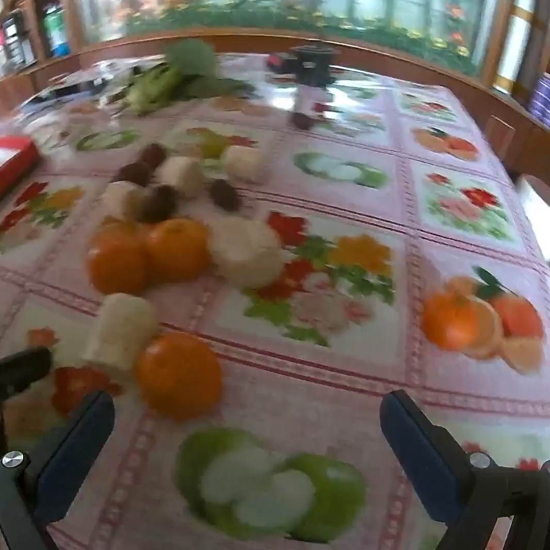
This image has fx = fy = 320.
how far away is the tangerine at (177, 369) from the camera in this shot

~13 centimeters

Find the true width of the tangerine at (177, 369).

~4 centimeters

